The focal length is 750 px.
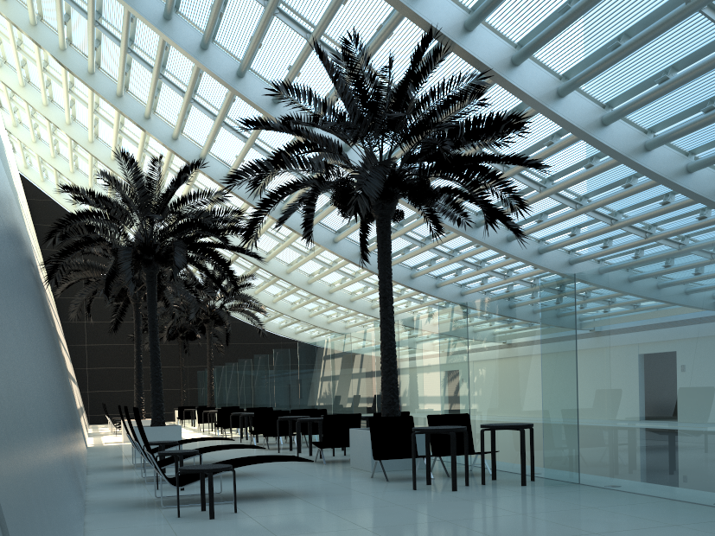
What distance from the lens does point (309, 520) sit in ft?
23.1

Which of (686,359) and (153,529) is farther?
(686,359)

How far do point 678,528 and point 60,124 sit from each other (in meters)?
27.0

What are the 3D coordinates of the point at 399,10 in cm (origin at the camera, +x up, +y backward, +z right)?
(396, -1293, 65)

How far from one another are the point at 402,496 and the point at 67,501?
4.15 metres

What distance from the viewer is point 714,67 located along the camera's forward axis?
37.8ft

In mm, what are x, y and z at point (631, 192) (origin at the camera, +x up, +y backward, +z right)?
(1422, -15552, 5374)

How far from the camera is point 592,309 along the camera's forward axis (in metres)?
9.29

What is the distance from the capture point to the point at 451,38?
42.5 feet

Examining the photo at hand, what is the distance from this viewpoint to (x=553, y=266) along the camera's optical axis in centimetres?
2019

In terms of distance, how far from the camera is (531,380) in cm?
1043

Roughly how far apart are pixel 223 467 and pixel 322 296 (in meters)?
23.2

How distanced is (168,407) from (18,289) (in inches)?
1341

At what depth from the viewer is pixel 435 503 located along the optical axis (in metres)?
7.95

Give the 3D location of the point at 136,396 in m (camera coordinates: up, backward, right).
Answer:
(-3.73, -21.77, -6.53)

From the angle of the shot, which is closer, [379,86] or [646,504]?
[646,504]

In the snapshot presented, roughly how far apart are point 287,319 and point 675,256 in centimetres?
3240

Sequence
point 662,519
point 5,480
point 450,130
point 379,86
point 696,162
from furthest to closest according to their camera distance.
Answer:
point 696,162
point 450,130
point 379,86
point 662,519
point 5,480

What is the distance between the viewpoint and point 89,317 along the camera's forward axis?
23.0 meters

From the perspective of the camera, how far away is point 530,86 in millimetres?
13324

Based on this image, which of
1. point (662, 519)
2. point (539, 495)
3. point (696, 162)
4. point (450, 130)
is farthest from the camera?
point (696, 162)

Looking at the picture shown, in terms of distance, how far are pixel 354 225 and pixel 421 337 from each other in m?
9.44

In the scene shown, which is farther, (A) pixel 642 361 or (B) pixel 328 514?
(A) pixel 642 361
